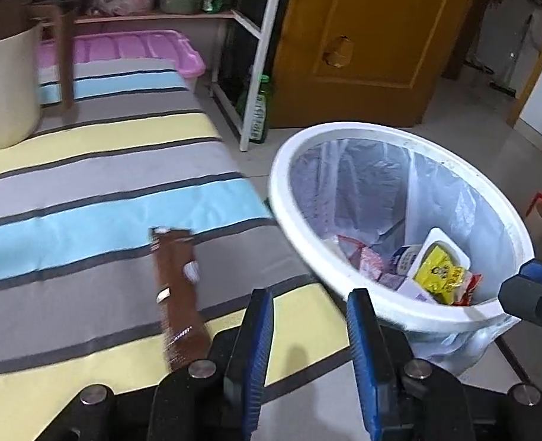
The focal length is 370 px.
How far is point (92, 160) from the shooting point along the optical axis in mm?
256

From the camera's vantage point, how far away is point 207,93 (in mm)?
1431

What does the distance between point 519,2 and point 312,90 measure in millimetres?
2811

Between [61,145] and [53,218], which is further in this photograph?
[61,145]

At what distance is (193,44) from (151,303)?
4.334ft

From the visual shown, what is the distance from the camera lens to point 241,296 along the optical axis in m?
0.200

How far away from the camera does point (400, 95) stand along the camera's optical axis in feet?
4.763

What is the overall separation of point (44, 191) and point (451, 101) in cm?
246.8

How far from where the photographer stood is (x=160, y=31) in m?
1.048

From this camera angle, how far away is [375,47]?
122.7 centimetres

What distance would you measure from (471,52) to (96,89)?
10.391 ft

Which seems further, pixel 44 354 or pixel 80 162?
pixel 80 162

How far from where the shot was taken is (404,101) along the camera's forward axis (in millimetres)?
1483

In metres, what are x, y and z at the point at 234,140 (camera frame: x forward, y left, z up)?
(1.246, 0.129, 0.277)

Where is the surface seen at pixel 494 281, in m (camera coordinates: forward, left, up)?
(0.286, -0.203, -0.059)

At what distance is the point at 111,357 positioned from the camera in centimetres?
15.7

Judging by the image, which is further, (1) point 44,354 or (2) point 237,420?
(1) point 44,354

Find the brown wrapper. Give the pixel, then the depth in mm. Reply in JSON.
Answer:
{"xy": [176, 288], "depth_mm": 185}
